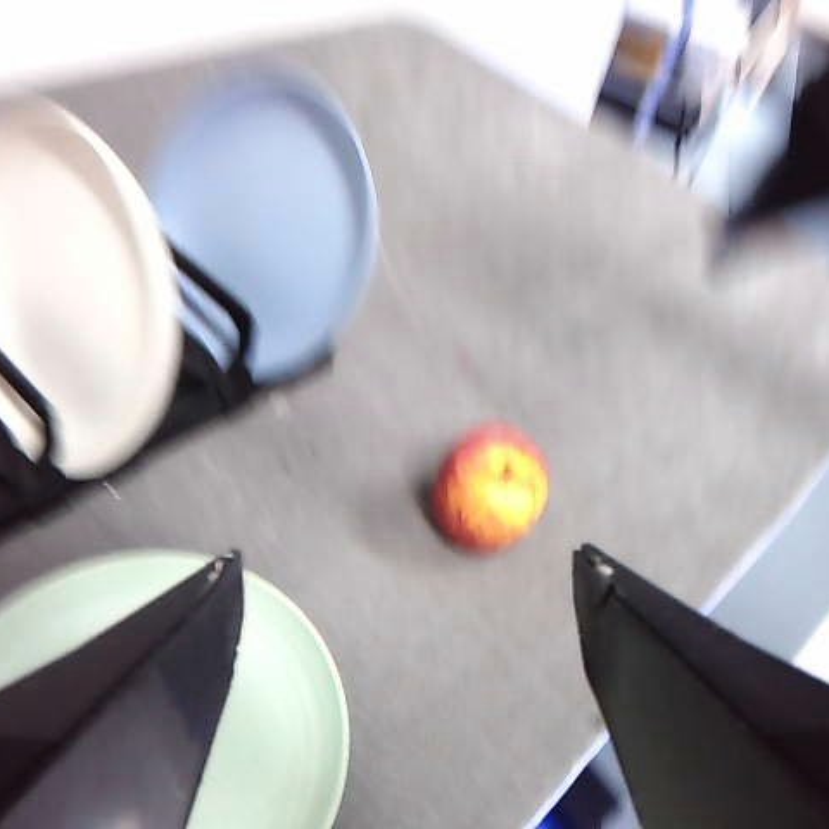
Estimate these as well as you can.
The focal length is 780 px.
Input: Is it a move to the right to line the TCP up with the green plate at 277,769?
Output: no
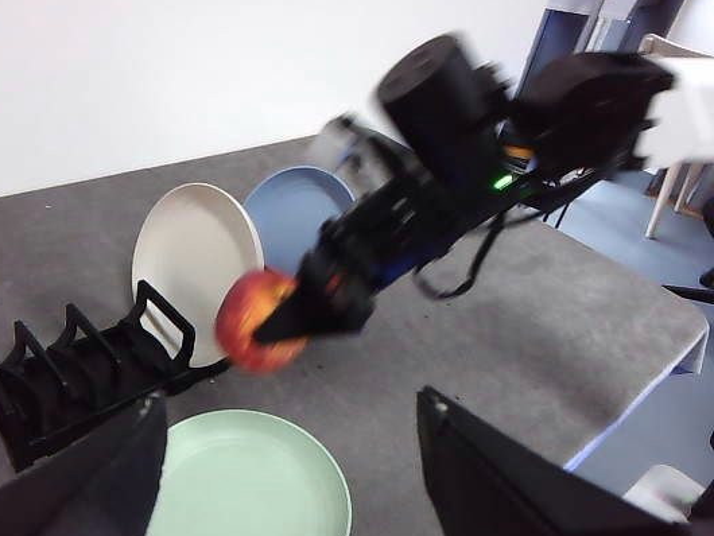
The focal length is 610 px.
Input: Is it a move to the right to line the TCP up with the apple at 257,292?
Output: no
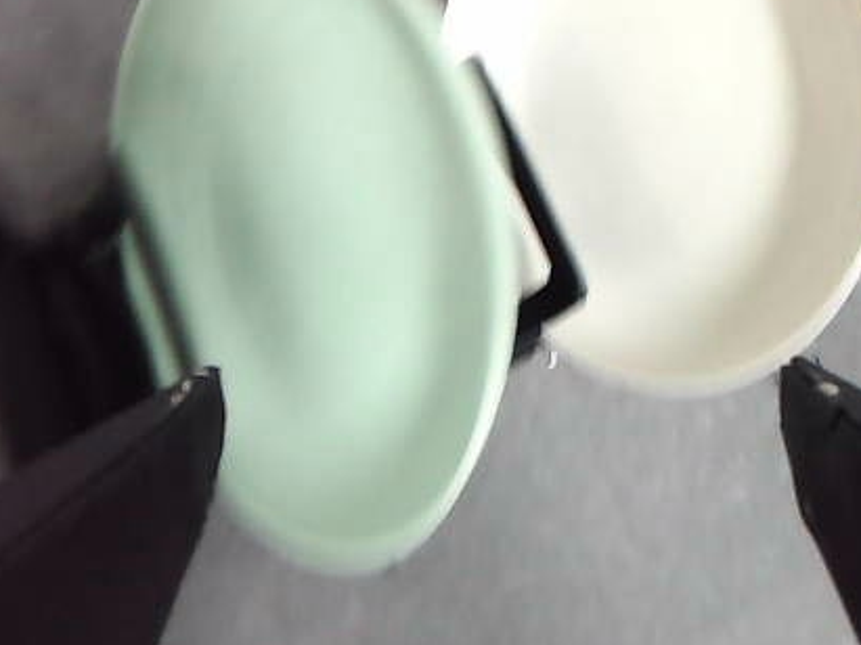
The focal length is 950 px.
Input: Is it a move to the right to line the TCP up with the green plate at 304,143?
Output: no
